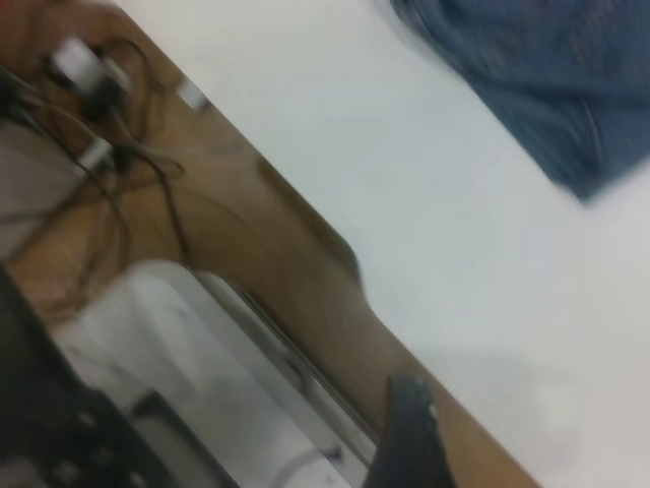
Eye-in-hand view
For this image, determine the depth of pixel <479, 31>.
A: 11.2 in
B: 19.5 in
-> B
From pixel <464, 334>, how far is pixel <240, 50>?
A: 12.0 in
B: 5.8 in
-> A
Tell me how far into the scene pixel <324, 434> sits, measured from the camera.
A: 12.4 in
B: 19.2 in
-> B
Estimate the distance that separates pixel <479, 31> and pixel <639, 434>.
A: 5.2 in
B: 8.2 in
C: 13.0 in
-> C
